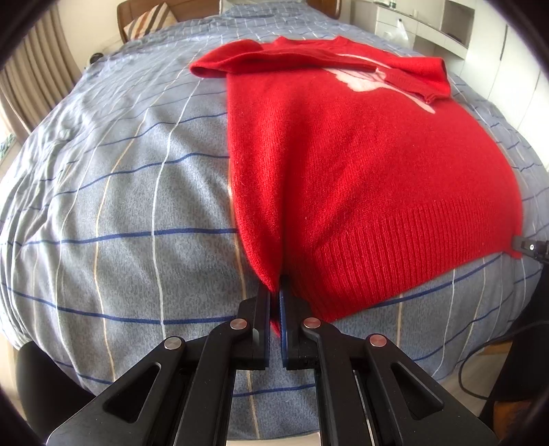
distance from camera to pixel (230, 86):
17.2 cm
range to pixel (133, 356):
9.1 cm
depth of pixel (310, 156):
11.3 cm
